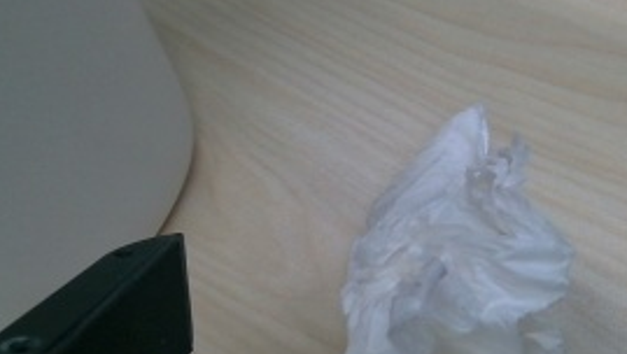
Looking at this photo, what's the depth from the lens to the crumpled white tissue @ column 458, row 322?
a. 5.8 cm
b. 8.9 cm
b.
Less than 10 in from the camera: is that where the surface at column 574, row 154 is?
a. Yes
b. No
a.
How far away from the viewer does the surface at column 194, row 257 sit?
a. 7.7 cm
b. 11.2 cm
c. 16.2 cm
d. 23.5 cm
c.
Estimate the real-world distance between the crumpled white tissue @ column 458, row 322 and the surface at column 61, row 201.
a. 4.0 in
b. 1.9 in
a.
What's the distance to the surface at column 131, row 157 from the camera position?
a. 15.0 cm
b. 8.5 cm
a.
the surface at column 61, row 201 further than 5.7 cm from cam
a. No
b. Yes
b.
